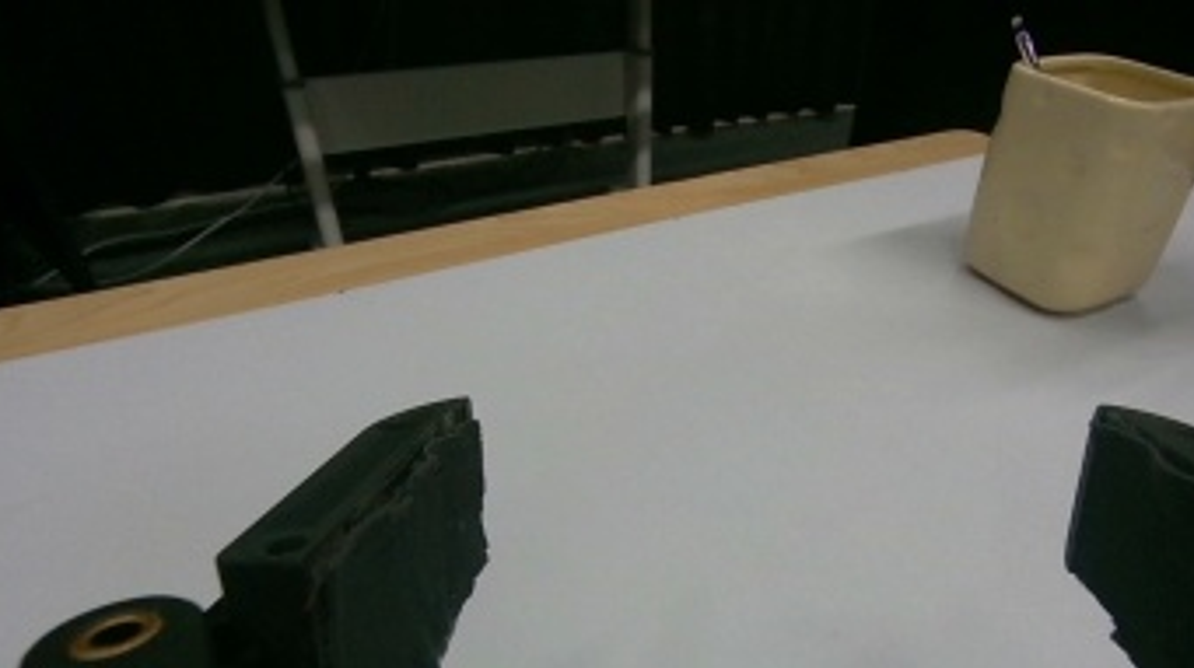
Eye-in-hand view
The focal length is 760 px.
Along the camera's viewing axis, the cup at (1111, 120) is 0.34 m out.
The cup at (1111, 120) is approximately 0.10 m in width.
